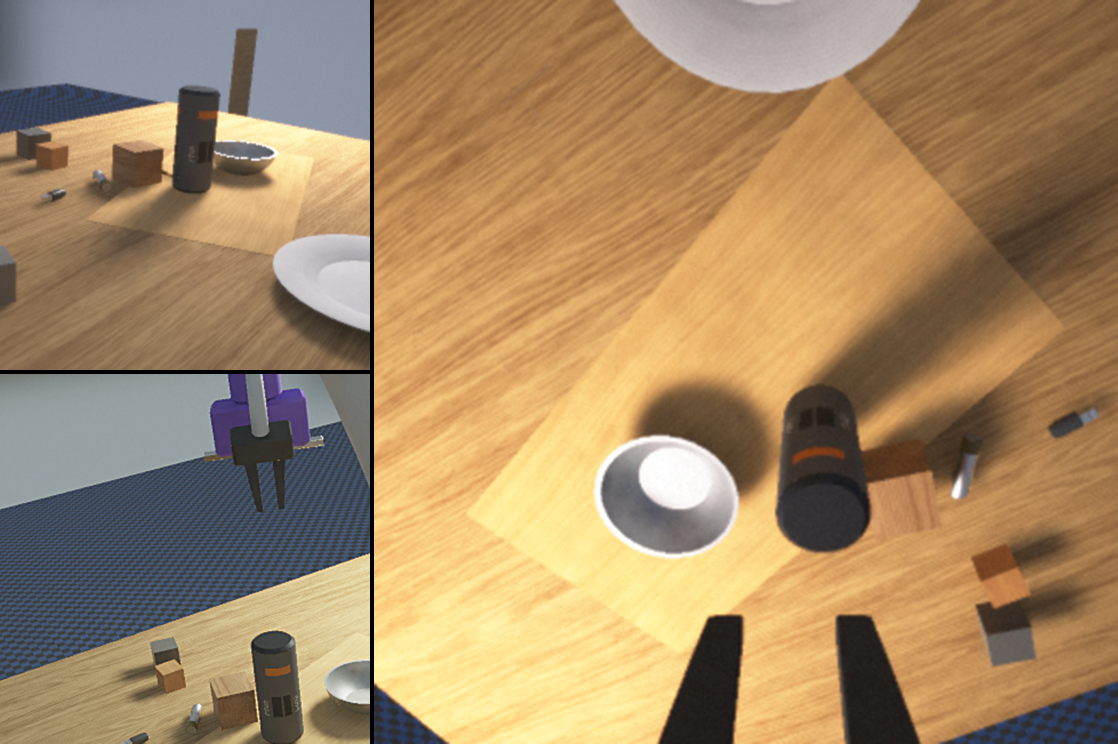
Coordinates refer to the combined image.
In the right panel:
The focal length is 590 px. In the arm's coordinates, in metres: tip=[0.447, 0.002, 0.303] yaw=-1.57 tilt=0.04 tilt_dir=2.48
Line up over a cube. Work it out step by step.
Cube: at (1000, 576)
Where the gripper would land: (802, 253)
Gap right in the image ≈ 0.160 m
Gap up in the image ≈ -0.243 m
Image right, in the arm's axes = (cos(yaw), sin(yaw)) = (cos(-1.57), sin(-1.57)) = (0.001, -1.000)
Image up, in the arm's axes = (-sin(yaw), cos(yaw)) = (1.000, 0.001)
Move = gap right * image right + gap up * image up = 0.160 * (0.001, -1.000) + (-0.243) * (1.000, 0.001) = (-0.243, -0.160) m
New position = tip + move = (0.447, 0.002) + (-0.243, -0.160) = (0.204, -0.158) m
Distance to move = sqrt((-0.243)^2 + (-0.160)^2) = 0.291 m
Lined up before the move (within 0.02 m)? 0.291 >= 0.02, so no
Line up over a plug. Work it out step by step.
Plug: at (1071, 421)
Where the gripper would land: (802, 253)
Gap right in the image ≈ 0.198 m
Gap up in the image ≈ -0.116 m
Image right, in the arm's axes = (cos(yaw), sin(yaw)) = (cos(-1.57), sin(-1.57)) = (0.001, -1.000)
Image up, in the arm's axes = (-sin(yaw), cos(yaw)) = (1.000, 0.001)
Move = gap right * image right + gap up * image up = 0.198 * (0.001, -1.000) + (-0.116) * (1.000, 0.001) = (-0.116, -0.198) m
New position = tip + move = (0.447, 0.002) + (-0.116, -0.198) = (0.331, -0.196) m
Distance to move = sqrt((-0.116)^2 + (-0.198)^2) = 0.229 m
Lined up before the move (within 0.02 m)? 0.229 >= 0.02, so no
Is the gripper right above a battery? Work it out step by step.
Battery: at (966, 465)
Where the gripper would land: (802, 253)
Gap right in the image ≈ 0.125 m
Gap up in the image ≈ -0.151 m
Image right, in the arm's axes = (cos(yaw), sin(yaw)) = (cos(-1.57), sin(-1.57)) = (0.001, -1.000)
Image up, in the arm's axes = (-sin(yaw), cos(yaw)) = (1.000, 0.001)
Move = gap right * image right + gap up * image up = 0.125 * (0.001, -1.000) + (-0.151) * (1.000, 0.001) = (-0.151, -0.125) m
New position = tip + move = (0.447, 0.002) + (-0.151, -0.125) = (0.296, -0.123) m
Distance to move = sqrt((-0.151)^2 + (-0.125)^2) = 0.196 m
Lined up (within 0.02 m)? 0.196 >= 0.02, so no
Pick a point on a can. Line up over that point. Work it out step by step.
Can: at (820, 474)
Where the gripper would land: (802, 253)
Gap right in the image ≈ 0.012 m
Gap up in the image ≈ -0.092 m
Image right, in the arm's axes = (cos(yaw), sin(yaw)) = (cos(-1.57), sin(-1.57)) = (0.001, -1.000)
Image up, in the arm's axes = (-sin(yaw), cos(yaw)) = (1.000, 0.001)
Move = gap right * image right + gap up * image up = 0.012 * (0.001, -1.000) + (-0.092) * (1.000, 0.001) = (-0.092, -0.012) m
New position = tip + move = (0.447, 0.002) + (-0.092, -0.012) = (0.355, -0.010) m
Distance to move = sqrt((-0.092)^2 + (-0.012)^2) = 0.093 m
Lined up before the move (within 0.02 m)? 0.093 >= 0.02, so no
